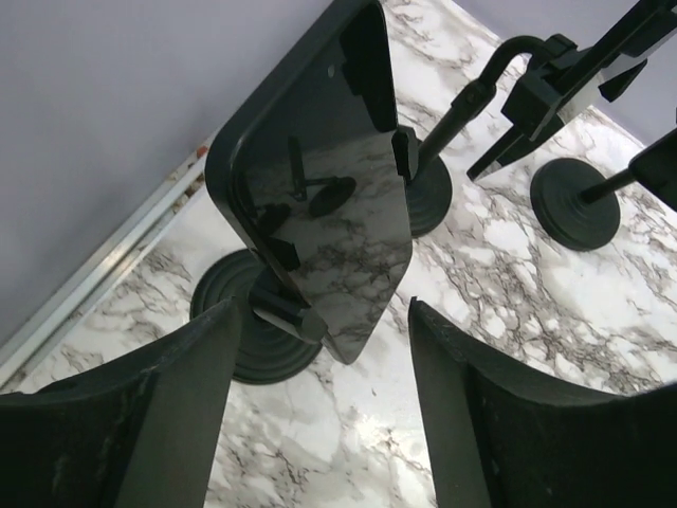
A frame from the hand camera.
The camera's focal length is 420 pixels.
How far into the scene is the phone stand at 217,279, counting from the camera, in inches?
Roughly 13.1 inches

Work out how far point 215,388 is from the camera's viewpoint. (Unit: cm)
Roughly 12.1 centimeters

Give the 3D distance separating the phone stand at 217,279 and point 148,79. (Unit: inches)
Roughly 5.9 inches

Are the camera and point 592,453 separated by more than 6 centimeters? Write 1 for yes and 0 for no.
0

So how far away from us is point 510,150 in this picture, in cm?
Roughly 25.3 centimeters

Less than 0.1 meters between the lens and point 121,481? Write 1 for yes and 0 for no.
1

